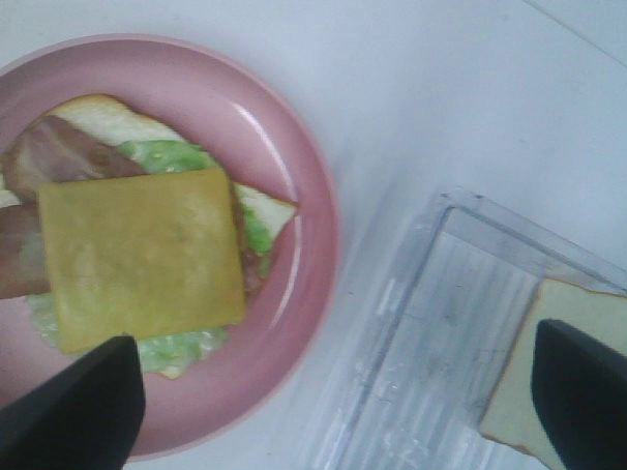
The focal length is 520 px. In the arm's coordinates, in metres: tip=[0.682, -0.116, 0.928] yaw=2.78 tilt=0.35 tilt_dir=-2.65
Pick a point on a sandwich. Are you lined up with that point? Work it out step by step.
Sandwich: at (129, 235)
Spot straight below the gripper: (254, 258)
Gap right in the picture ≈ -0.060 m
Gap up in the picture ≈ 0.014 m
Picture right, in the arm's axes = (cos(yaw), sin(yaw)) = (cos(2.78), sin(2.78)) = (-0.935, 0.354)
Picture up, in the arm's axes = (-sin(yaw), cos(yaw)) = (-0.354, -0.935)
Move = gap right × picture right + gap up × picture up = -0.060 × (-0.935, 0.354) + 0.014 × (-0.354, -0.935) = (0.051, -0.034) m
Goal = tip + move = (0.682, -0.116) + (0.051, -0.034) = (0.733, -0.150) m
Distance to move = √(0.051² + (-0.034)²) = 0.061 m
Lined up (within 0.02 m)? 0.061 ≥ 0.02, so no
